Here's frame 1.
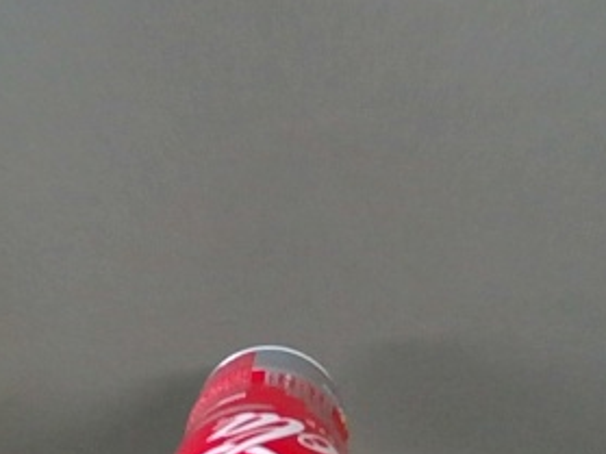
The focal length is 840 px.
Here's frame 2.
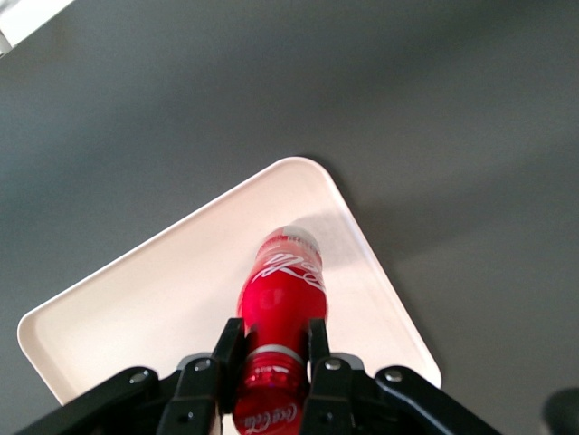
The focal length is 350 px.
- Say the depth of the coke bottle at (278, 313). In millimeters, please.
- 151 mm
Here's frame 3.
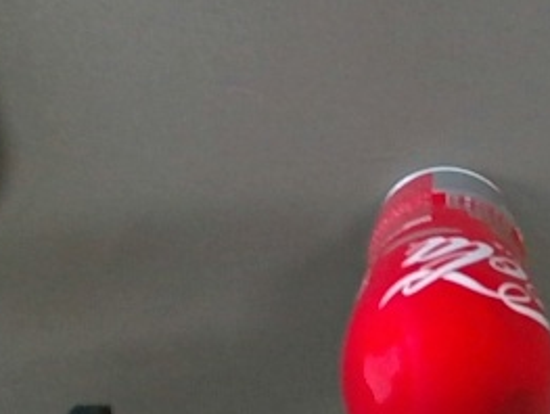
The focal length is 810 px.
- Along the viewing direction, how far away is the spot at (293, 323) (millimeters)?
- 304 mm
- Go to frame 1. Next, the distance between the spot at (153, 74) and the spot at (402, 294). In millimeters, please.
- 143 mm
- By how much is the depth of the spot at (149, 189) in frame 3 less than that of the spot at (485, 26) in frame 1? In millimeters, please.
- 66 mm
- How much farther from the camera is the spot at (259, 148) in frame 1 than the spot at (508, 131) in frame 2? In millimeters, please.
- 86 mm
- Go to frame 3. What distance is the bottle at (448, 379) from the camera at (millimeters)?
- 155 mm
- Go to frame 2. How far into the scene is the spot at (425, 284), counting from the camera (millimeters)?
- 307 mm
